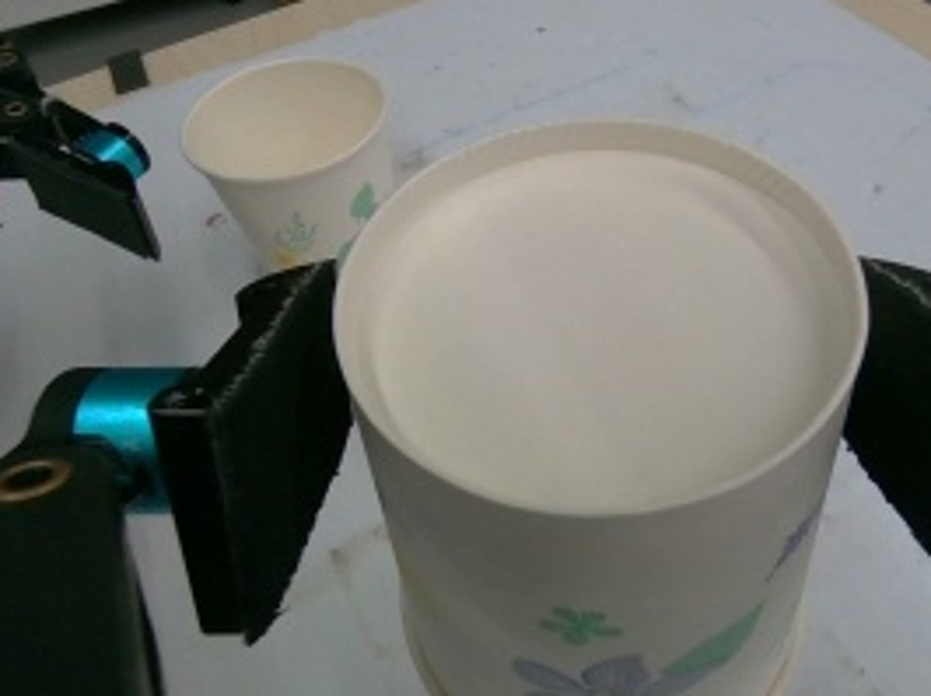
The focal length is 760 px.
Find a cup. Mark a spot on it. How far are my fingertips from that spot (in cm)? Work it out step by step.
Where the fingertips would meet: at (591, 396), depth ≈ 11.2 cm
Cup: at (288, 124), depth ≈ 29.3 cm
Forward = object depth - fingertip depth = 29.3 - 11.2 = 18.1 cm
Right of the fingertips ≈ -10.2 cm
Down from the fingertips ≈ -9.5 cm
Total distance = sqrt(forward^2 + right^2 + down^2) = sqrt(18.1^2 + (-10.2)^2 + (-9.5)^2) = 22.8 cm
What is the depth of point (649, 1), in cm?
45.0
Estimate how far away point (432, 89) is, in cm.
40.8
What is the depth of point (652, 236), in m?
0.097
